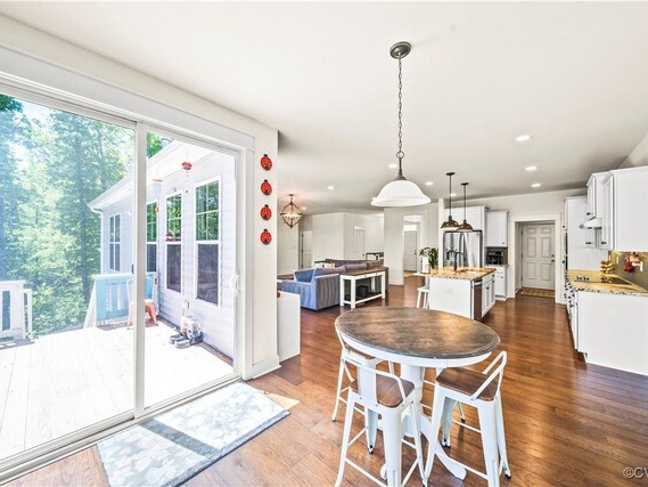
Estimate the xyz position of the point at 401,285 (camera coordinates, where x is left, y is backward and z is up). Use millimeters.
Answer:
(-2510, -8786, -1363)

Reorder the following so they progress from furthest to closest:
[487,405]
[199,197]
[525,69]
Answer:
[199,197] → [525,69] → [487,405]

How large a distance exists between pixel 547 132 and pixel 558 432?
294 centimetres

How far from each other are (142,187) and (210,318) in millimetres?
1689

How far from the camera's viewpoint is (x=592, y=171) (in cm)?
459

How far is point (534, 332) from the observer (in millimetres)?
4184

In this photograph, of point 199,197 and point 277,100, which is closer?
point 277,100

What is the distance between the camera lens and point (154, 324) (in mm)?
2861

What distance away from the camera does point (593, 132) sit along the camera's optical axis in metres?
3.01

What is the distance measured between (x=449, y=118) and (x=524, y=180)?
372 cm

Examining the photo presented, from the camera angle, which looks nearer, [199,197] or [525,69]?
[525,69]

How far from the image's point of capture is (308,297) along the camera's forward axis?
19.0 ft

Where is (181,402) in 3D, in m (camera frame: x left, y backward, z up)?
(1.22, -2.38, -1.36)

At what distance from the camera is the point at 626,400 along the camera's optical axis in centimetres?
238

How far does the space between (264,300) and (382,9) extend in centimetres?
257

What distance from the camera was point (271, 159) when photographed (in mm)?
2991

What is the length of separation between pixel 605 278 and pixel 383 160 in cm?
374

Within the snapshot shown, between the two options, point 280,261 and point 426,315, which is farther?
point 280,261

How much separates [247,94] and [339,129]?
3.51 ft

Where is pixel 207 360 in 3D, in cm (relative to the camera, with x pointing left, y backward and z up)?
(127, -302, -128)

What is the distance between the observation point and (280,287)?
6.53 meters

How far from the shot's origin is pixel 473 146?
3.51 m

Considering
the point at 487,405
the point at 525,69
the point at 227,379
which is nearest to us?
the point at 487,405
